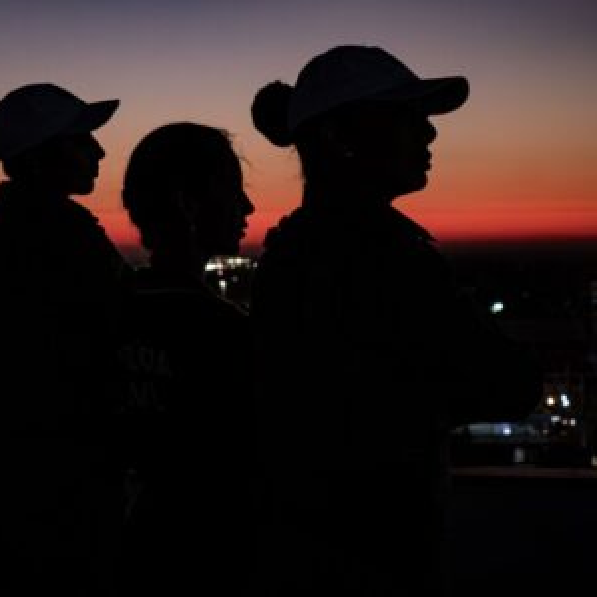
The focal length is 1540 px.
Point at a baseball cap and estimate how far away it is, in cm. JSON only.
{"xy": [367, 84], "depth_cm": 222.8}
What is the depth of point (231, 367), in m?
2.449
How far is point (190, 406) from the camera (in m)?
2.473
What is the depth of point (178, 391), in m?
2.474
